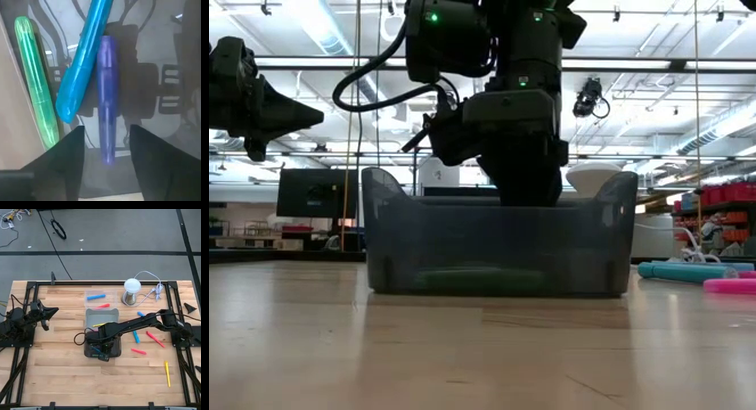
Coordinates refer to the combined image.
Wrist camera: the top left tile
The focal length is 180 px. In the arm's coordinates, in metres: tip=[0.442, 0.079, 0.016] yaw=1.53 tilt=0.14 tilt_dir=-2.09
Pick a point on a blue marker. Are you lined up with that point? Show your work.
Blue marker: at (81, 61)
Going straight down, the gripper lands at: (109, 129)
Gap right in the picture ≈ -0.018 m
Gap up in the picture ≈ 0.041 m
Picture right, in the arm's axes = (cos(yaw), sin(yaw)) = (cos(1.53), sin(1.53)) = (0.041, 0.999)
Picture up, in the arm's axes = (-sin(yaw), cos(yaw)) = (-0.999, 0.041)
Move = gap right × picture right + gap up × picture up = -0.018 × (0.041, 0.999) + 0.041 × (-0.999, 0.041) = (-0.042, -0.016) m
New position = tip + move = (0.442, 0.079) + (-0.042, -0.016) = (0.400, 0.063) m
Distance to move = √((-0.042)² + (-0.016)²) = 0.045 m
Lined up (within 0.02 m)? 0.045 ≥ 0.02, so no
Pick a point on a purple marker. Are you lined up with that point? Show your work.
Purple marker: at (106, 95)
Going straight down, the gripper lands at: (109, 129)
Gap right in the picture ≈ -0.003 m
Gap up in the picture ≈ 0.022 m
Picture right, in the arm's axes = (cos(yaw), sin(yaw)) = (cos(1.53), sin(1.53)) = (0.041, 0.999)
Picture up, in the arm's axes = (-sin(yaw), cos(yaw)) = (-0.999, 0.041)
Move = gap right × picture right + gap up × picture up = -0.003 × (0.041, 0.999) + 0.022 × (-0.999, 0.041) = (-0.022, -0.002) m
New position = tip + move = (0.442, 0.079) + (-0.022, -0.002) = (0.420, 0.077) m
Distance to move = √((-0.022)² + (-0.002)²) = 0.022 m
Lined up (within 0.02 m)? 0.022 ≥ 0.02, so no
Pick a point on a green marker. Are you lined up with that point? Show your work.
Green marker: at (35, 89)
Going straight down, the gripper lands at: (109, 129)
Gap right in the picture ≈ -0.048 m
Gap up in the picture ≈ 0.023 m
Picture right, in the arm's axes = (cos(yaw), sin(yaw)) = (cos(1.53), sin(1.53)) = (0.041, 0.999)
Picture up, in the arm's axes = (-sin(yaw), cos(yaw)) = (-0.999, 0.041)
Move = gap right × picture right + gap up × picture up = -0.048 × (0.041, 0.999) + 0.023 × (-0.999, 0.041) = (-0.025, -0.047) m
New position = tip + move = (0.442, 0.079) + (-0.025, -0.047) = (0.417, 0.032) m
Distance to move = √((-0.025)² + (-0.047)²) = 0.053 m
Lined up (within 0.02 m)? 0.053 ≥ 0.02, so no
